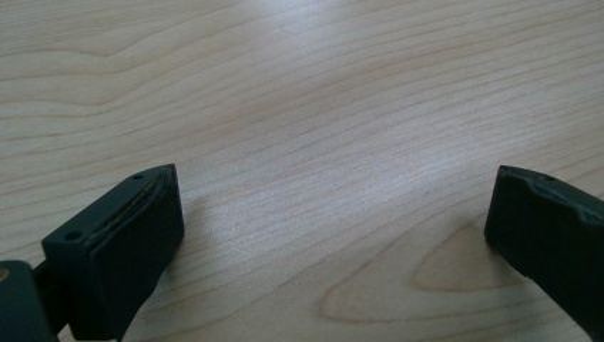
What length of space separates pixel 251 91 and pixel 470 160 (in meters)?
0.083

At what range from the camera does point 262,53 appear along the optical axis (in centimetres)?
12.6

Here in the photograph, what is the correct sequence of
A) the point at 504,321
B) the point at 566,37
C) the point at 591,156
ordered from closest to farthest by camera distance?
the point at 504,321
the point at 591,156
the point at 566,37

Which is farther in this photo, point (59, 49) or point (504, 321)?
point (59, 49)

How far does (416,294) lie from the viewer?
0.089m

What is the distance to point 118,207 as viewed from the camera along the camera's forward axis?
64mm

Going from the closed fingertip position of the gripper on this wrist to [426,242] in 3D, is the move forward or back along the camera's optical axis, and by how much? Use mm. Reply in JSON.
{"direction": "back", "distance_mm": 19}

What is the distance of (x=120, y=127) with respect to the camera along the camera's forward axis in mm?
113

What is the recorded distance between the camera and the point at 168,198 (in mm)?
78

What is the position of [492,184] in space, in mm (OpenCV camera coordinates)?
(63, 4, 102)

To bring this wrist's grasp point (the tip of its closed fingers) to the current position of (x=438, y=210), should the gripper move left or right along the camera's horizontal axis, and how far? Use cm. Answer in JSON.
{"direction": "right", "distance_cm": 3.4}

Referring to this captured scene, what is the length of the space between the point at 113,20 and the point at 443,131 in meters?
0.146

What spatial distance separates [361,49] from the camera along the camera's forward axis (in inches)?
4.99

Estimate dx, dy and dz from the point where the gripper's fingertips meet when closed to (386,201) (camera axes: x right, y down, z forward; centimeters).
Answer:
(1.8, 0.2, -1.3)

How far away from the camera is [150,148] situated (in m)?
0.109

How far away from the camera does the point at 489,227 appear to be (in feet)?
0.305

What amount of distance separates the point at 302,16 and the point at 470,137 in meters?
0.086

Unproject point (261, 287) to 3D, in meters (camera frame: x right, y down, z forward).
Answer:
(-0.012, 0.034, 0.090)

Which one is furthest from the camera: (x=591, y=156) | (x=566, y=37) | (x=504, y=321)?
(x=566, y=37)

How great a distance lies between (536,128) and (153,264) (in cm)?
13.1

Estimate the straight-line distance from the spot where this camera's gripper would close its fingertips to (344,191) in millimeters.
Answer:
12

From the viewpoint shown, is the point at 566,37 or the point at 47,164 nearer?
the point at 47,164

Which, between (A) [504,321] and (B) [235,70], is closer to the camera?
(A) [504,321]

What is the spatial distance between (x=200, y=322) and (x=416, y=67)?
0.118 metres

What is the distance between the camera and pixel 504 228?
7.5cm

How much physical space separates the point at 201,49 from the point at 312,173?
0.072 m

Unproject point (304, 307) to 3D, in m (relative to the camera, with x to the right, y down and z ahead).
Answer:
(0.001, 0.039, 0.088)
